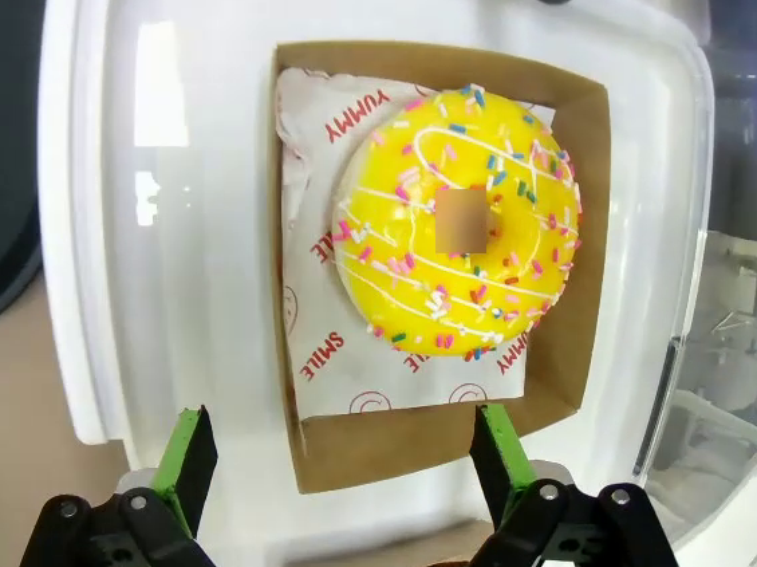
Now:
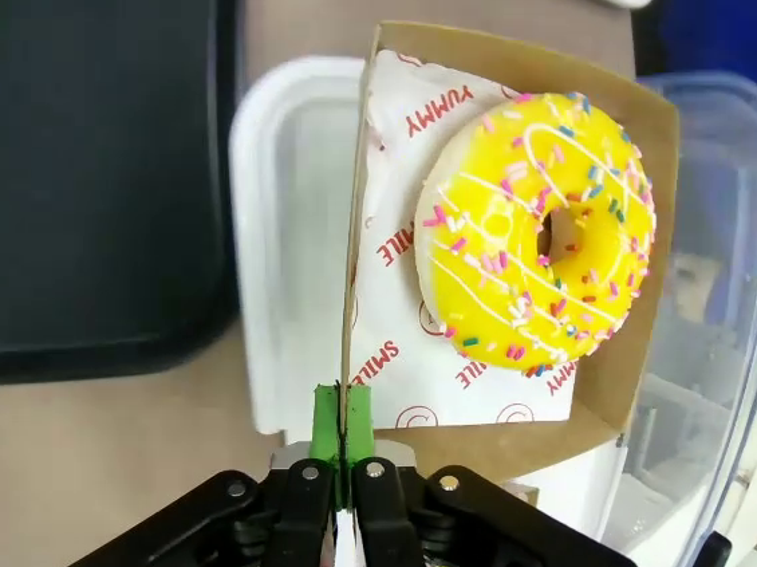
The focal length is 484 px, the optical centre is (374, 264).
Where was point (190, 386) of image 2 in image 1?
[8, 363]
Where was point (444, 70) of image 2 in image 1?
moved
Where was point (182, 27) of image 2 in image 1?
out of view
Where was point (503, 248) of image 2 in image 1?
moved
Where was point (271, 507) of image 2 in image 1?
on the gripper
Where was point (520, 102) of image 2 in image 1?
moved
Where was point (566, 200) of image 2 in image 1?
moved
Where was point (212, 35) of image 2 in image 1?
out of view
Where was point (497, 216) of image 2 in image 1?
moved
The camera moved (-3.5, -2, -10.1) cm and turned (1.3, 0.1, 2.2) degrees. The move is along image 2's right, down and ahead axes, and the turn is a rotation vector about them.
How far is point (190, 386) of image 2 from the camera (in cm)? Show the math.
Match in image 1: (8, 363)
Lens distortion: too large to triangulate
Depth: about 23.7 cm
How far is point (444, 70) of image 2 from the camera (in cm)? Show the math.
Match in image 1: it moved, so can't triangulate
Depth: about 14.1 cm
